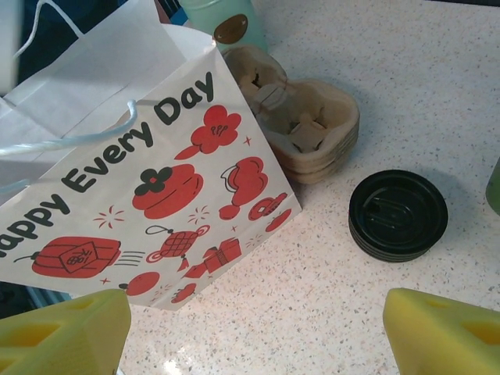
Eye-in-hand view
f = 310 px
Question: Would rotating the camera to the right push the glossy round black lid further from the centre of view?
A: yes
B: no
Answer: B

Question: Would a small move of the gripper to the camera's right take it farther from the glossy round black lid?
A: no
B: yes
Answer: A

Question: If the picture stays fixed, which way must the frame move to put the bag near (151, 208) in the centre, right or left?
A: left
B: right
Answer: A

